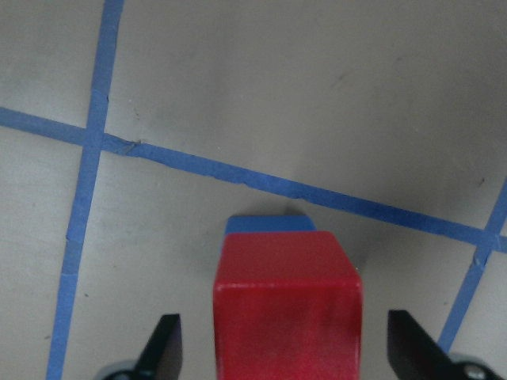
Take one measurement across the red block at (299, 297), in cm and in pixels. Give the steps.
Physical span: about 4.9 cm
Opposite edges: (213, 297), (362, 297)
Span in the image = 362 - 213 = 149 px
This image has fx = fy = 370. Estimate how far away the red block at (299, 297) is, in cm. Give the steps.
Distance from the camera = focal length * physical span / span in the image = 370 * 4.9 / 149 = 12.2 cm
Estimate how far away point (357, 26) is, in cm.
19.2
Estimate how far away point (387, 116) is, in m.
0.203
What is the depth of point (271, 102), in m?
0.201
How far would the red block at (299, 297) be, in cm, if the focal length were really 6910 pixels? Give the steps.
Distance from the camera = focal length * physical span / span in the image = 6910 * 4.9 / 149 = 227.2 cm
